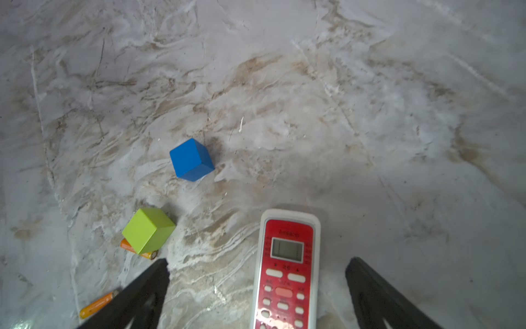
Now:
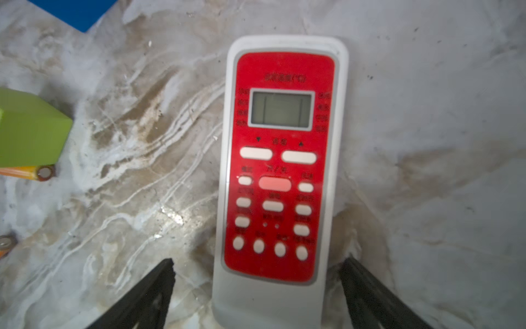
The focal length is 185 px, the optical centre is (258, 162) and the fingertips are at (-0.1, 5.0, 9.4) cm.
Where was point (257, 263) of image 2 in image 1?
out of view
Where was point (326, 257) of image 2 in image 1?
out of view
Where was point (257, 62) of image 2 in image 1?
[276, 224]
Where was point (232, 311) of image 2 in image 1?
out of view
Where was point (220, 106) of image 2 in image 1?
[257, 235]
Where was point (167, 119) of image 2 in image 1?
[227, 236]
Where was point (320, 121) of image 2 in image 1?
[307, 258]
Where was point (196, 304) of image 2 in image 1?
out of view
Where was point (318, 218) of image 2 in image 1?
[307, 316]
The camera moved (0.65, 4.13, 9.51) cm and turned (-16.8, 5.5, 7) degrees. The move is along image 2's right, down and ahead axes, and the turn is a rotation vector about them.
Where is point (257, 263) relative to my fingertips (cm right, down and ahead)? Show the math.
Match in image 1: out of view, so can't triangulate
Estimated depth ≈ 8.6 cm
Right of the camera ≈ 0.0 cm
Down from the camera ≈ 4.4 cm
Offset = (right, down, depth) - fingertips = (0.0, 4.4, 8.6) - (-0.1, 5.0, 9.4) = (0.1, -0.6, -0.8) cm
Between the fingers? yes
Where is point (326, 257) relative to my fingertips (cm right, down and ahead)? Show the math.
Match in image 1: out of view, so can't triangulate
Estimated depth ≈ 8.3 cm
Right of the camera ≈ 3.0 cm
Down from the camera ≈ 4.0 cm
Offset = (right, down, depth) - fingertips = (3.0, 4.0, 8.3) - (-0.1, 5.0, 9.4) = (3.1, -1.0, -1.1) cm
Between the fingers? maybe
